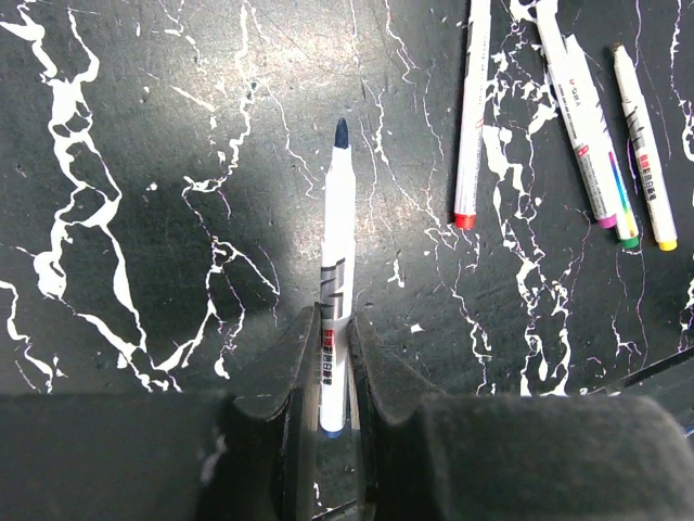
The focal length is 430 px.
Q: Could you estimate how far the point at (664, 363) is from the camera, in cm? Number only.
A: 30.2
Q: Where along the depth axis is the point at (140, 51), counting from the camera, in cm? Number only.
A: 16.8
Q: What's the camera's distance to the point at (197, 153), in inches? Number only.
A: 7.2
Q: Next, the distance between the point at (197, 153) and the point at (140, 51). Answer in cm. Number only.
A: 4.4
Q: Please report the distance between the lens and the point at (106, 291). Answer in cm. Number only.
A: 18.8
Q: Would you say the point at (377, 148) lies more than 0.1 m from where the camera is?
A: Yes
